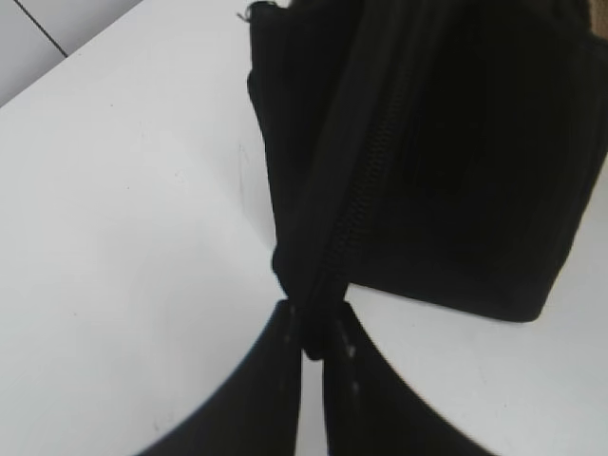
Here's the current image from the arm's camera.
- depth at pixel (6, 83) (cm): 38.0
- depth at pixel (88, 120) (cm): 34.5
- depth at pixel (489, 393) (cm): 22.1
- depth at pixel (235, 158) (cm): 31.1
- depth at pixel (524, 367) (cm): 22.3
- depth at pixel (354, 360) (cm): 8.8
